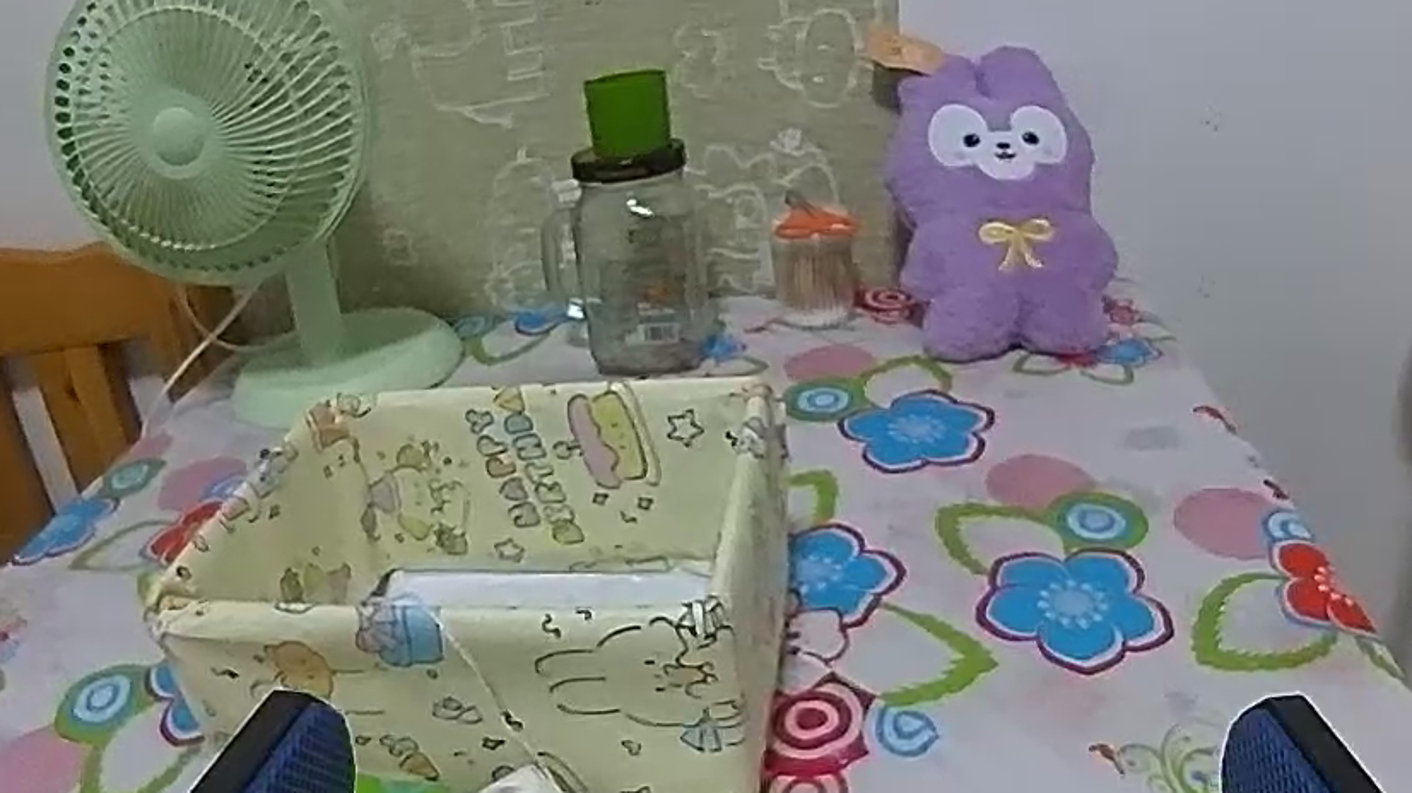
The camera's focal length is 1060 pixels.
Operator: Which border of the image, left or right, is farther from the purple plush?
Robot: left
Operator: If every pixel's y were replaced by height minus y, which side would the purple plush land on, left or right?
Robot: right
